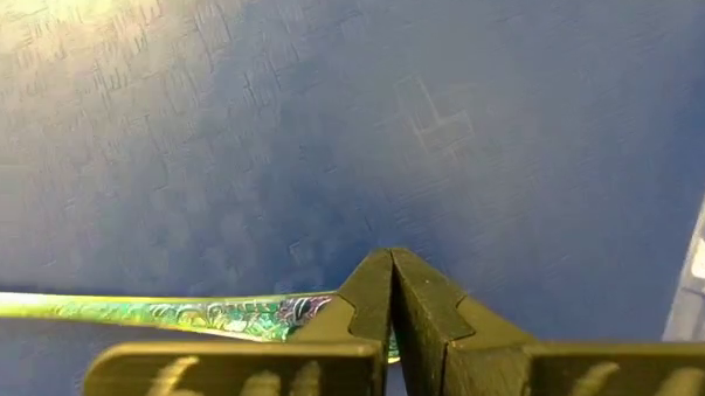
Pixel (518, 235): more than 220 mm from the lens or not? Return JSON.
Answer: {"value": false}
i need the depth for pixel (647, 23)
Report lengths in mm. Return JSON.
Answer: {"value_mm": 124}
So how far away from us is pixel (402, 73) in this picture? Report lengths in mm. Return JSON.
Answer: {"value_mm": 123}
